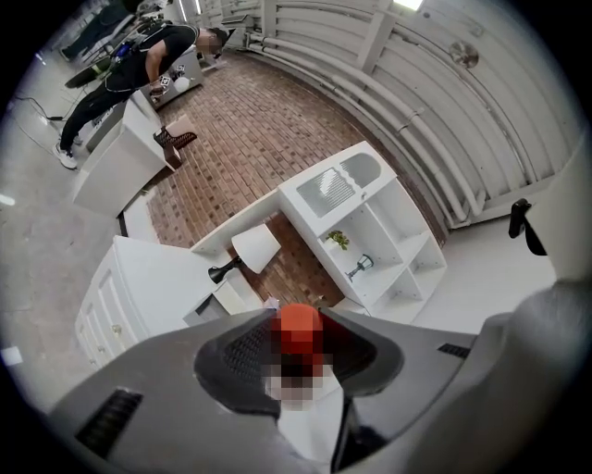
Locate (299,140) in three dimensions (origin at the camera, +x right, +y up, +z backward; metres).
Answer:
(0.021, 0.831, -1.060)

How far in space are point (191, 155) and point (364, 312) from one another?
1699 mm

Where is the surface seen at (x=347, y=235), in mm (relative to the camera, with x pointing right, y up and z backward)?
(332, 9, -887)

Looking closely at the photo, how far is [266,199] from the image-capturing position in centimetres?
65.0

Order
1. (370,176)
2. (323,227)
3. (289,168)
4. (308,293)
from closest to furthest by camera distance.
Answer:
1. (323,227)
2. (370,176)
3. (308,293)
4. (289,168)

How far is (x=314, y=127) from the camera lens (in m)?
1.103

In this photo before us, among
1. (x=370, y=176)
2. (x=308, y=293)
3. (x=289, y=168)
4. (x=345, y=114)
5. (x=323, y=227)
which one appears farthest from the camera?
(x=345, y=114)

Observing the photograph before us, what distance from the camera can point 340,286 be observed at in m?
0.758

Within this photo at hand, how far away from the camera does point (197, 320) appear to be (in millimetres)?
308

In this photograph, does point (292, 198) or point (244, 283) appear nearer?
point (292, 198)

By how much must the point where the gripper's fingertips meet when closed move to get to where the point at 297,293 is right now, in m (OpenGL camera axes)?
(-0.004, -0.319, -0.761)

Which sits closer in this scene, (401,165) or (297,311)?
(297,311)

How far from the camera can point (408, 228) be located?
32.21 inches

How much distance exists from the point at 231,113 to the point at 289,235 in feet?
4.549

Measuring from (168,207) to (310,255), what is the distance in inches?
46.10

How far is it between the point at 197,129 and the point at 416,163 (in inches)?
84.29

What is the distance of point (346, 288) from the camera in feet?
2.209

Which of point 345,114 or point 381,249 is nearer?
point 381,249

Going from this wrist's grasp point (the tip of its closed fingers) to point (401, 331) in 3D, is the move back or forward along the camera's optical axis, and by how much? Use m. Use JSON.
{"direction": "back", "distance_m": 0.056}

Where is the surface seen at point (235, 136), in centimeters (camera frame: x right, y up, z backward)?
(-54.1, 88.7, -101.9)

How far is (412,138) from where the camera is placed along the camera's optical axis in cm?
85.1

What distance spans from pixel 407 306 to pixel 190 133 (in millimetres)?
2145

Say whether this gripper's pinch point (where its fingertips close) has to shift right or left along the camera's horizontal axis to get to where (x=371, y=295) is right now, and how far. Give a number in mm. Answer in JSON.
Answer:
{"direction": "right", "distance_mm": 359}

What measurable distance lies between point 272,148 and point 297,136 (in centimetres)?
25.8

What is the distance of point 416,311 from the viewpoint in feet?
1.943

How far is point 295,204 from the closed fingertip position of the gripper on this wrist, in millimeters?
549

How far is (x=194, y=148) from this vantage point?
0.971 m
